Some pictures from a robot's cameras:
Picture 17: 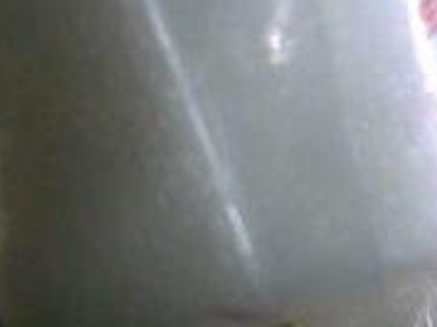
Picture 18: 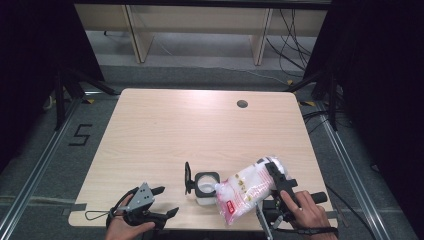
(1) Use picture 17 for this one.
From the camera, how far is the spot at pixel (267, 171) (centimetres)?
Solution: 5.8 cm
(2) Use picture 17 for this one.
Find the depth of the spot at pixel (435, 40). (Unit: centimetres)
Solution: 6.0 cm
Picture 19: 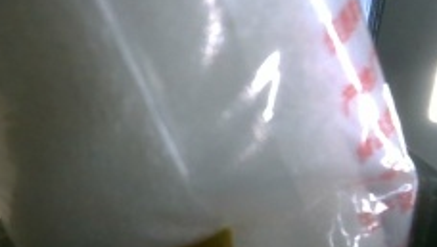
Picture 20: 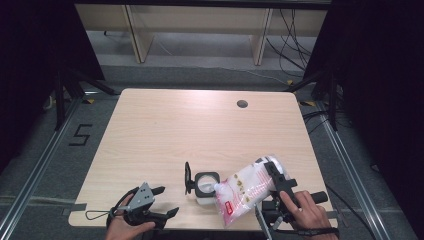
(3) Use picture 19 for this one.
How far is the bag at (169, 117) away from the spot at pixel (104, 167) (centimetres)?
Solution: 1.1 cm
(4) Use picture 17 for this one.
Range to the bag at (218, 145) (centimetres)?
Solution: 5.5 cm
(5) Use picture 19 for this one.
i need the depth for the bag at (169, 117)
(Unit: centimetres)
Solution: 5.6 cm
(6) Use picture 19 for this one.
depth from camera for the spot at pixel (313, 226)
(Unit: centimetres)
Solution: 6.8 cm
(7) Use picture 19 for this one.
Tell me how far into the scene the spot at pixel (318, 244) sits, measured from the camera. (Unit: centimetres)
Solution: 6.8 cm
